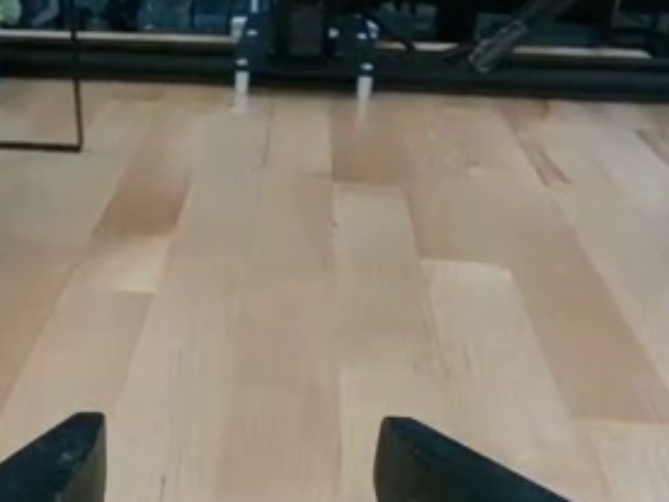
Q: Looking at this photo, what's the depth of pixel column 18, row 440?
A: About 29.6 centimetres.
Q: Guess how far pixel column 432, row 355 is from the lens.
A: Close to 38.2 centimetres.
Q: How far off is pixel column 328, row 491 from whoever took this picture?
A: The camera is 29.5 centimetres from pixel column 328, row 491.
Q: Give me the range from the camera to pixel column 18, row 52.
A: The depth is 72.6 centimetres.
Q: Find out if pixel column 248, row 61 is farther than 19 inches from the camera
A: Yes.
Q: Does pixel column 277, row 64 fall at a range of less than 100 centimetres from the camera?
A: Yes.
